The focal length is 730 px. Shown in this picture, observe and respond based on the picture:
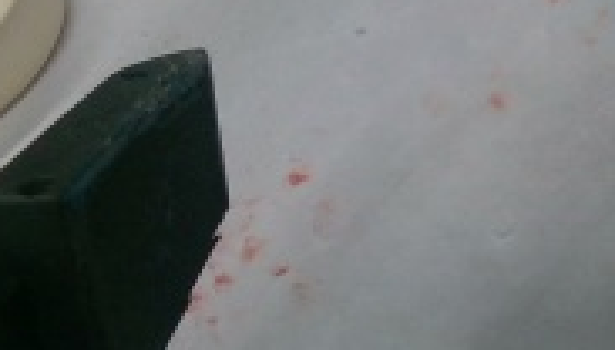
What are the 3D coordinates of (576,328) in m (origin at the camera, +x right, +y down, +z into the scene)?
(0.045, 0.026, 0.119)

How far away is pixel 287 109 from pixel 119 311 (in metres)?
0.10

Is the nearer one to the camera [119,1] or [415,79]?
[415,79]

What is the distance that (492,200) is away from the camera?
13.7 centimetres

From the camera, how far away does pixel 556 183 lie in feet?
0.43

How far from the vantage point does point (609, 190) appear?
5.02 inches

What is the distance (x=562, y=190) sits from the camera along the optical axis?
0.13 meters

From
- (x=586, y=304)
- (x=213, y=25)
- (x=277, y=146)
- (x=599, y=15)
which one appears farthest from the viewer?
(x=213, y=25)

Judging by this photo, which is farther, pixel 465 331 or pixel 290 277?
pixel 290 277

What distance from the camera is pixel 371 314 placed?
137 mm

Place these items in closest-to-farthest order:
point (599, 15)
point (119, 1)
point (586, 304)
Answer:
point (586, 304), point (599, 15), point (119, 1)

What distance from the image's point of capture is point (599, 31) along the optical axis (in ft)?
0.47

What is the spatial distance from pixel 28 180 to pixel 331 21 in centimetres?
11.2

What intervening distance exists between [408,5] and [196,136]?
0.09m

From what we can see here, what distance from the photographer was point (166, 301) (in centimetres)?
9.2

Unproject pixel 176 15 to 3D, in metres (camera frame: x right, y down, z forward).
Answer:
(-0.034, -0.043, 0.205)

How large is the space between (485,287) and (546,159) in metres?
0.03

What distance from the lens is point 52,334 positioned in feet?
0.26

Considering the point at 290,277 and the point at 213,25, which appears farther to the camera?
the point at 213,25

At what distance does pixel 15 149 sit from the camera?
0.670 ft

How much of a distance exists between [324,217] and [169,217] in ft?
0.21

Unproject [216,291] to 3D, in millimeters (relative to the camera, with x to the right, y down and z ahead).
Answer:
(-17, 23, 155)
